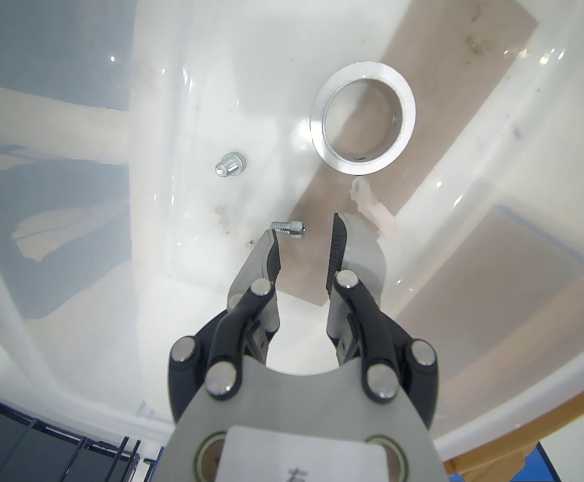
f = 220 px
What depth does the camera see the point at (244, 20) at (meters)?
0.093 meters
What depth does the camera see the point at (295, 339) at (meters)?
0.215 meters
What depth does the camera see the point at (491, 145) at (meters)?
0.122 meters
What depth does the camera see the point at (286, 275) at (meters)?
0.171 meters
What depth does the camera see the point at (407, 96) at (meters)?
0.102 meters
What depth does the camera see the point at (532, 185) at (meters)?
0.134 meters
